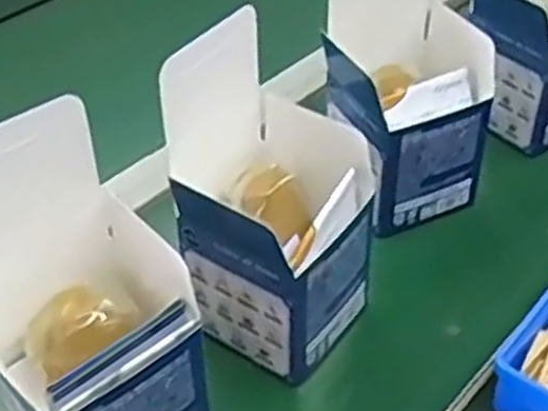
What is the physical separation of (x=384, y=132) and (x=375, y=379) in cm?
14.8

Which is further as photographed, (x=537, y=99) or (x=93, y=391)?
(x=537, y=99)

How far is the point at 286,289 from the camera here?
431 mm

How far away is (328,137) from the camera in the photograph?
46.9cm

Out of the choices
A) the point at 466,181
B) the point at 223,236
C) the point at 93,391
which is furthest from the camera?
the point at 466,181

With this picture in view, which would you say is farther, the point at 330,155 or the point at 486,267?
the point at 486,267

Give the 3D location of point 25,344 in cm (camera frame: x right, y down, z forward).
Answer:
(-12.3, 6.8, 41.7)

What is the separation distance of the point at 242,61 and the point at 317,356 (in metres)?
0.174

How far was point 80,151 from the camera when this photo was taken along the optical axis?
1.308 feet

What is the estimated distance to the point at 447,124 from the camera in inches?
20.75

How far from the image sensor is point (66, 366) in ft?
1.296

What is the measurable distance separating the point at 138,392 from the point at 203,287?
0.341 ft

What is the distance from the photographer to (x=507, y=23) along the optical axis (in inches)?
23.24

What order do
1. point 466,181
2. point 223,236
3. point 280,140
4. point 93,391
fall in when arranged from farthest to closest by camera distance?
point 466,181, point 280,140, point 223,236, point 93,391

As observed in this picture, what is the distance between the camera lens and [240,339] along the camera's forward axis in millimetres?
486

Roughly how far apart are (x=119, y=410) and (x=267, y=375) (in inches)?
4.80

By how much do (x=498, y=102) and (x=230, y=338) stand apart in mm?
286

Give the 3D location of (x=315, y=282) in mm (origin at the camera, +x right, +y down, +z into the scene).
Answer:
(22, 41, 439)

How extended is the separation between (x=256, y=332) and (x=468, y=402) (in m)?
0.121

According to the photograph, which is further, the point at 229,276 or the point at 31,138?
the point at 229,276

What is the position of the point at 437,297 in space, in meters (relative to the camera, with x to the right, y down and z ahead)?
(0.106, 0.060, 0.542)

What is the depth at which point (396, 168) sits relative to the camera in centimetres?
53.3

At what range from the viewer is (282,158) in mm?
492
